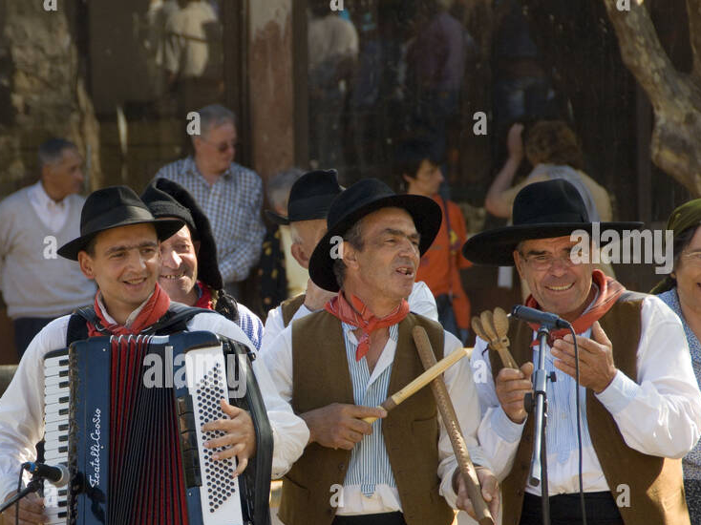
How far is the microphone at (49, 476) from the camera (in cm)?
825.0
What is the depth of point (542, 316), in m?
8.508
